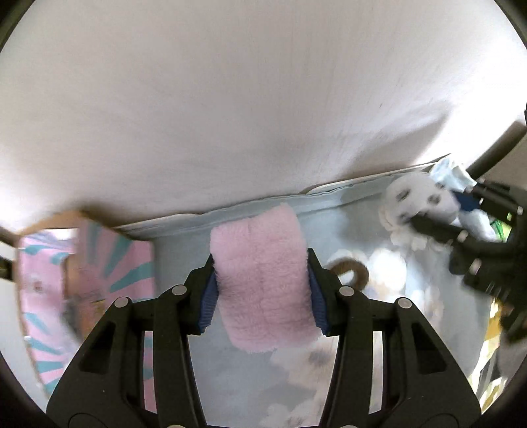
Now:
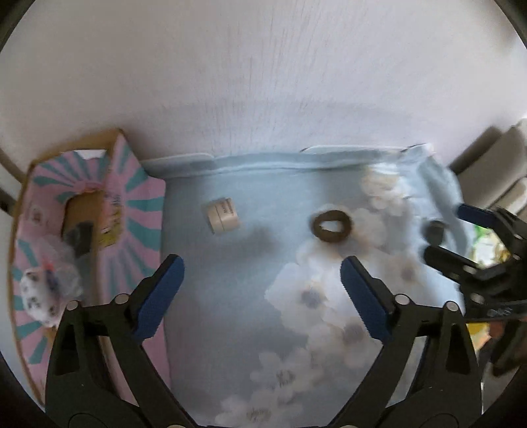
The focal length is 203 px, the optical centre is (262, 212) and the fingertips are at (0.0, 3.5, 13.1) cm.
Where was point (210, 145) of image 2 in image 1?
[190, 205]
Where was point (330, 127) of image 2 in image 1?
[336, 161]
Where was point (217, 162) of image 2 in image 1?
[203, 218]
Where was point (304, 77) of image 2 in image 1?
[295, 113]
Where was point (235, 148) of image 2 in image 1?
[220, 203]
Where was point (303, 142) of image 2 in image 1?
[306, 182]
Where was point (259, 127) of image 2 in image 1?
[244, 178]
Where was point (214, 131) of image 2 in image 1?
[191, 191]
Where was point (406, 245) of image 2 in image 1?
[429, 283]
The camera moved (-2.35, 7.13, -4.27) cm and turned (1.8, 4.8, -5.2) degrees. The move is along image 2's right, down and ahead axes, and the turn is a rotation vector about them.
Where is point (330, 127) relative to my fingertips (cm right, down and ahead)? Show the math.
Match in image 1: (336, 161)
Lens distortion: too large to triangulate
Depth by eye ≈ 22.5 cm
Right of the camera ≈ 8.3 cm
Down from the camera ≈ -10.4 cm
From the fingertips = (right, down, depth) − fingertips = (8.3, -10.4, 22.5) − (0.0, 3.5, 13.1) = (8.3, -13.9, 9.4) cm
If I closed now, would that point be between the fingertips? no
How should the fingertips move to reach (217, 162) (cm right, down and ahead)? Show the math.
Match in image 1: (203, 218)
Lens distortion: small
Without the rotation = (203, 218) rotated by (-1.8, -4.8, 5.2) degrees = (183, 218)
Disparity in y = 218 − 162 = 56 px
Pixels from centre = 218 − 212 = 6 px
Depth = (focal length × move down − pixels from centre × move ahead) ÷ disparity = (203 × 7.13 − 6 × (-4.27)) ÷ 56 = (1447.39 − (-25.62)) ÷ 56 = 1473.01 ÷ 56 = 26.3 cm
Right of the camera ≈ -6.1 cm
Down from the camera ≈ -6.8 cm
From the fingertips = (right, down, depth) − fingertips = (-6.1, -6.8, 26.3) − (0.0, 3.5, 13.1) = (-6.1, -10.3, 13.2) cm
If I closed now, would that point be between the fingertips? no
